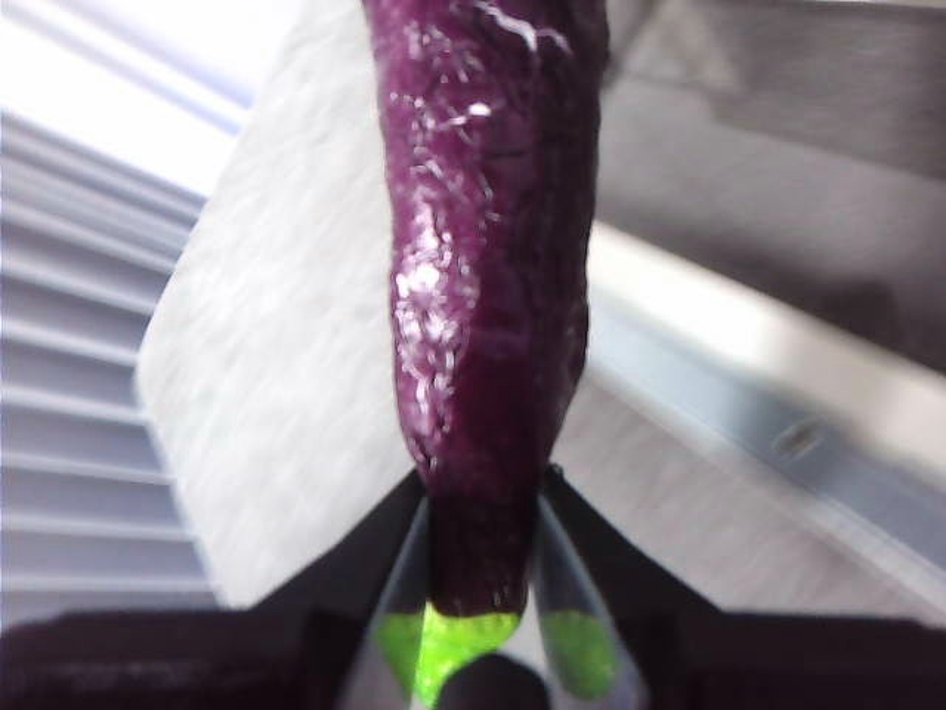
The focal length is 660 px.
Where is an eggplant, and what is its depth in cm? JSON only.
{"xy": [487, 296], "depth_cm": 9.8}
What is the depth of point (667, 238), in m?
0.262
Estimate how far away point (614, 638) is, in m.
0.080
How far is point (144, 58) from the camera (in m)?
1.050
